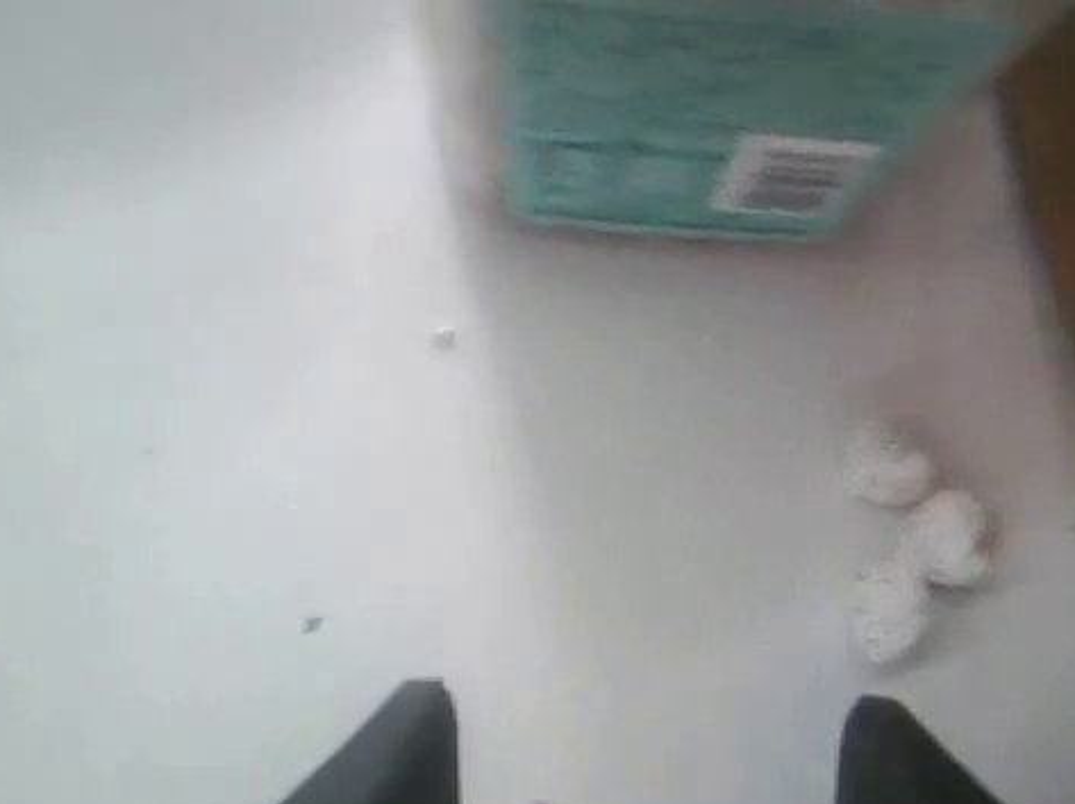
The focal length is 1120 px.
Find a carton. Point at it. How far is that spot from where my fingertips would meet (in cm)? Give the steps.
Where the fingertips would meet: at (654, 793), depth ≈ 12.0 cm
Carton: at (707, 116), depth ≈ 16.8 cm
Forward = object depth − fingertip depth = 16.8 − 12.0 = 4.8 cm
Right of the fingertips ≈ 0.8 cm
Down from the fingertips ≈ -8.8 cm
Total distance = √(forward² + right² + down²) = √(4.8² + 0.8² + (-8.8)²) = 10.1 cm
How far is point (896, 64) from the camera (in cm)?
14.8
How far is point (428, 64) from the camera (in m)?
0.238
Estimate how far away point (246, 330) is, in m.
0.232
